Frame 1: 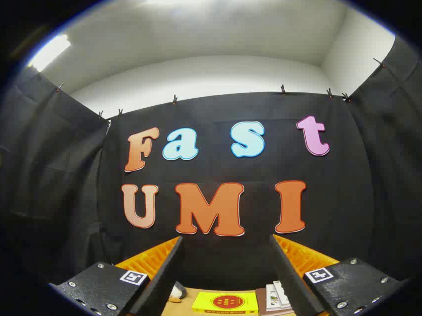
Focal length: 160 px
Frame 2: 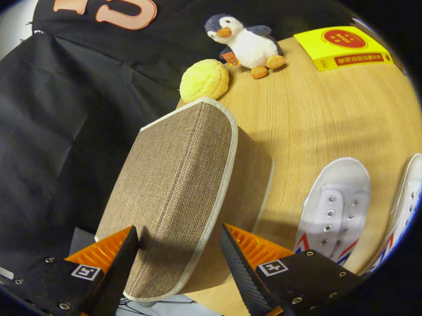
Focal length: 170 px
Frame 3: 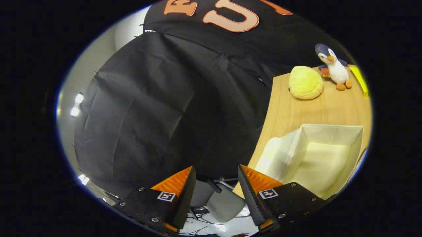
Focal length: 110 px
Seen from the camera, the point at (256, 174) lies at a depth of 104 mm.
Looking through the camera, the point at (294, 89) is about 315 mm away.
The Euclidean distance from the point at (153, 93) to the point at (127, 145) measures 465 mm.
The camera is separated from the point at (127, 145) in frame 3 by 576 mm.
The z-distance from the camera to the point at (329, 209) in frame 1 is 617 mm.
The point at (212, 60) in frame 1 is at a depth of 1647 mm.
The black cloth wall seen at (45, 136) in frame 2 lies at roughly 576 mm from the camera.
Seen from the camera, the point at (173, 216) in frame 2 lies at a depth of 134 mm.
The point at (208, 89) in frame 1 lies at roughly 1408 mm from the camera.
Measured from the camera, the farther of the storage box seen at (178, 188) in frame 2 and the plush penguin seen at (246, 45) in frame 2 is the plush penguin.
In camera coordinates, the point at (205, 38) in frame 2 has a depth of 566 mm.
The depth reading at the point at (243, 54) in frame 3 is 640 mm.
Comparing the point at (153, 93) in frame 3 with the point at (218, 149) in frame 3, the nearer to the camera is the point at (153, 93) in frame 3.
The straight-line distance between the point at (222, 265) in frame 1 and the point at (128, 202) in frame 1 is 726 mm.
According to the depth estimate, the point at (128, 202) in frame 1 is 942 mm from the camera.
